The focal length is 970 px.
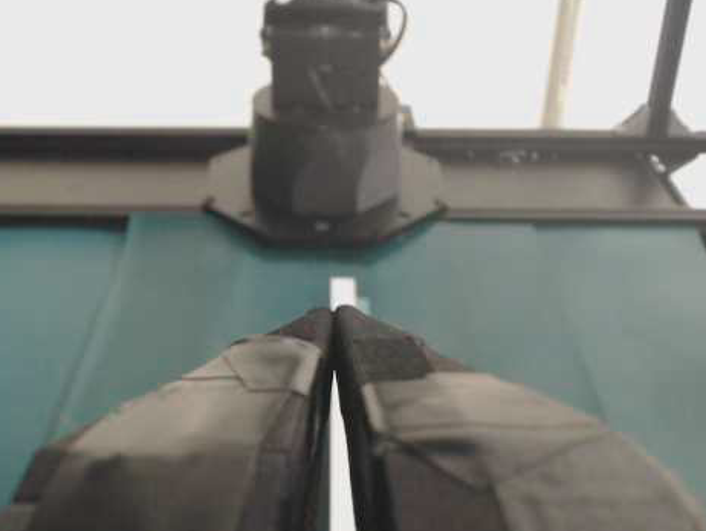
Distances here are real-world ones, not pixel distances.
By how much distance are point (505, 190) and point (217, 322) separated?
0.32 m

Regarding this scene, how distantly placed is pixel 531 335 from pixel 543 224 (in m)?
0.17

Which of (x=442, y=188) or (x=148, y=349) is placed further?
(x=442, y=188)

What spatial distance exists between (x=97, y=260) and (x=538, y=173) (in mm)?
396

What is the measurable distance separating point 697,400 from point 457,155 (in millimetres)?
403

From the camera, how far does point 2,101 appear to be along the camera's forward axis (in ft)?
4.70

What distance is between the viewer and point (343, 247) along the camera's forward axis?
27.94 inches

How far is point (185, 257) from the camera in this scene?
0.69m

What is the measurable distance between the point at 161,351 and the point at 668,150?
561mm

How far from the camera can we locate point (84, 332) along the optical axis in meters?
0.62

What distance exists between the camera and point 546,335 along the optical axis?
0.62 meters

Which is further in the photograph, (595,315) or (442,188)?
(442,188)

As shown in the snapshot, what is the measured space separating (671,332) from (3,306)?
1.441ft

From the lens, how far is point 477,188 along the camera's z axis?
839 millimetres

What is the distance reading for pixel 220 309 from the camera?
630 millimetres

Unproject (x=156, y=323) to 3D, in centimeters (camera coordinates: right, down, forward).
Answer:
(-12.5, 3.7, 61.6)

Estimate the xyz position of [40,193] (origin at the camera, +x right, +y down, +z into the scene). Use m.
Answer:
(-0.262, -0.060, 0.812)

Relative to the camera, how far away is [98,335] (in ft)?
1.98

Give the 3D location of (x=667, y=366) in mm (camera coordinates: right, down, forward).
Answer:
(191, 62, 595)

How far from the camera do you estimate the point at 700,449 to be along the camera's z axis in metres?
0.53
